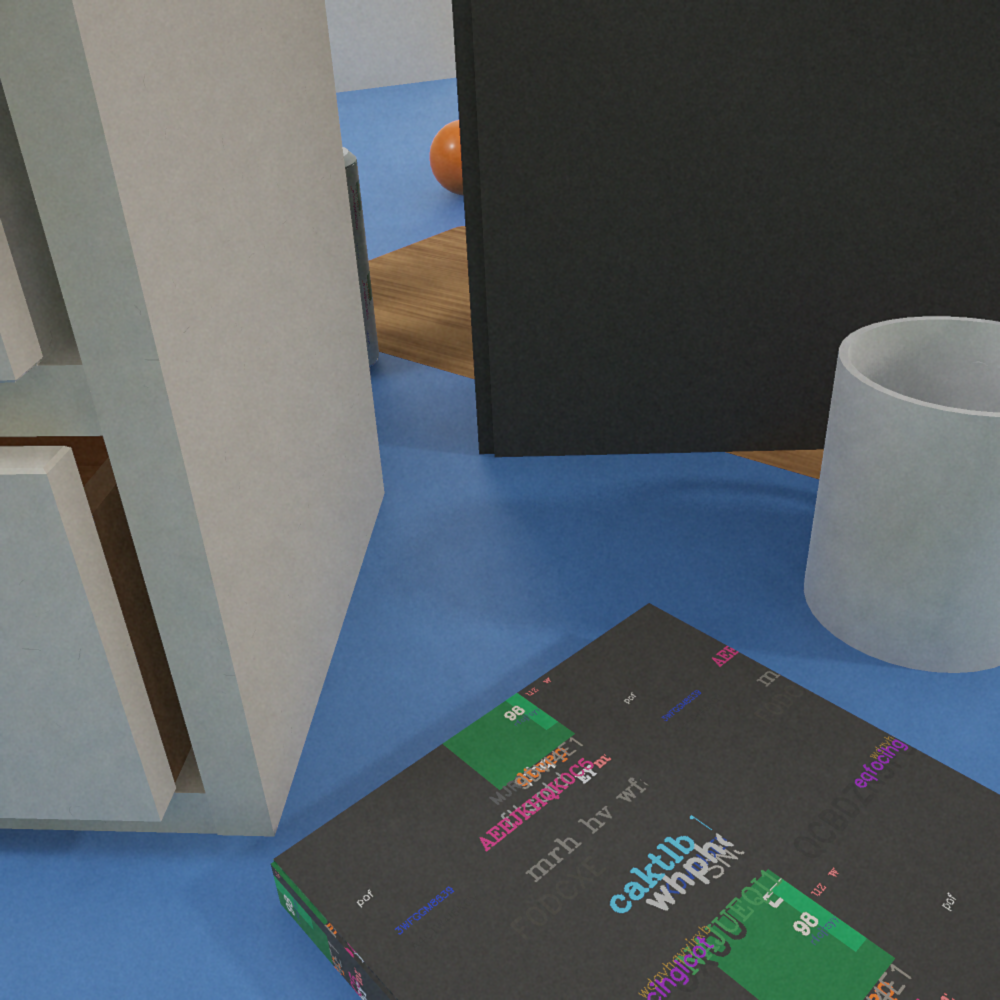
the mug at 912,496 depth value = 30.5 cm
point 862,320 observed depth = 43.4 cm
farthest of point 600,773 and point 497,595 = point 497,595
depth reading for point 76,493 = 22.2 cm
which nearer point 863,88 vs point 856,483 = point 856,483
